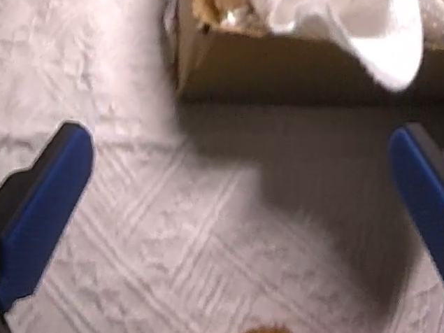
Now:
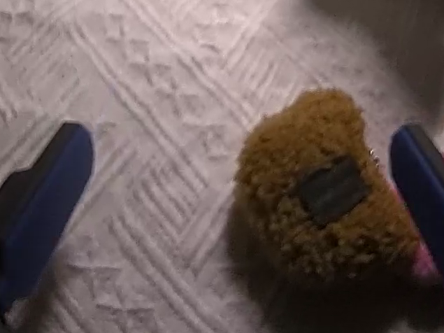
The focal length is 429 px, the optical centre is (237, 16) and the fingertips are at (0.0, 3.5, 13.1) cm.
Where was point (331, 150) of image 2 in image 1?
out of view
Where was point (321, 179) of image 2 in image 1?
out of view
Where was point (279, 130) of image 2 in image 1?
out of view
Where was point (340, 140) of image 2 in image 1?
out of view
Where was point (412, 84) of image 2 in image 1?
[365, 277]
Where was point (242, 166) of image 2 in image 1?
out of view
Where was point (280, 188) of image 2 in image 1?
out of view
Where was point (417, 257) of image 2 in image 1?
out of view
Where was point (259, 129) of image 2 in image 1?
out of view
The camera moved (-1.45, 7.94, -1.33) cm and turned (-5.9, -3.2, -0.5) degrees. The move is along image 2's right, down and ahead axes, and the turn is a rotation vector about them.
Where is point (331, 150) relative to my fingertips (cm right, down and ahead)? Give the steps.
In image 1: out of view, so can't triangulate
Estimated depth ~ 13.1 cm
Right of the camera ~ 3.0 cm
Down from the camera ~ 4.3 cm
Offset = (right, down, depth) - fingertips = (3.0, 4.3, 13.1) - (0.0, 3.5, 13.1) = (3.0, 0.8, 0.0) cm
Between the fingers? maybe
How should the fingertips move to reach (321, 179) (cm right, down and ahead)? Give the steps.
In image 1: out of view, so can't triangulate
Estimated depth ~ 12.4 cm
Right of the camera ~ 2.6 cm
Down from the camera ~ 5.0 cm
Offset = (right, down, depth) - fingertips = (2.6, 5.0, 12.4) - (0.0, 3.5, 13.1) = (2.6, 1.5, -0.7) cm
Between the fingers? maybe
